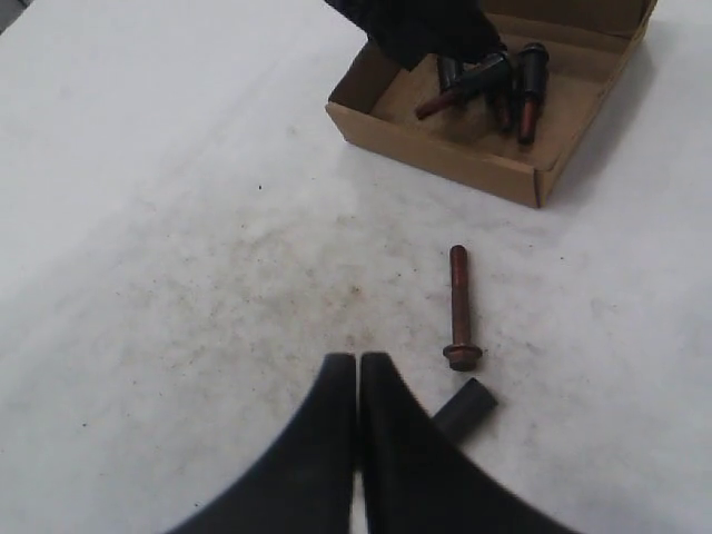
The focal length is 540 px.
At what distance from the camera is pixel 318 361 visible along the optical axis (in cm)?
32.3

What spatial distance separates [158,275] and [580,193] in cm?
28.8

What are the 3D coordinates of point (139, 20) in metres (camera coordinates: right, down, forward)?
(-0.225, -0.228, 0.567)

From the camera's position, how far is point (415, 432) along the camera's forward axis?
0.274 ft

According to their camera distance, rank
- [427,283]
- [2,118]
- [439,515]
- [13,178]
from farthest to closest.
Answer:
1. [2,118]
2. [13,178]
3. [427,283]
4. [439,515]

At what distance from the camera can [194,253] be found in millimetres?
392

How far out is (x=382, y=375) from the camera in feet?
0.337

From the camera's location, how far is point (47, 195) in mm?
476

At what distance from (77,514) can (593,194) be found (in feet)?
1.173

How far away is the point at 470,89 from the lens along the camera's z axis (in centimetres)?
36.8

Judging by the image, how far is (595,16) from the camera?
1.193 feet

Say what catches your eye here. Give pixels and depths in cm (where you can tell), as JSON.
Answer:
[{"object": "loose bolt", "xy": [456, 306], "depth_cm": 30.4}, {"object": "box", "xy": [445, 138]}, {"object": "loose sleeve", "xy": [466, 406], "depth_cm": 27.2}]

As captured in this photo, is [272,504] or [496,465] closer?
[272,504]

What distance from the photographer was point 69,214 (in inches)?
17.89

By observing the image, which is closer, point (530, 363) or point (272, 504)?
point (272, 504)

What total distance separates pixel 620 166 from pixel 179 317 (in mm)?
295

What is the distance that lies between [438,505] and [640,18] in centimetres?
37.1

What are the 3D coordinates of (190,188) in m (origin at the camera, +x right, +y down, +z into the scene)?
(-0.130, -0.041, 0.425)
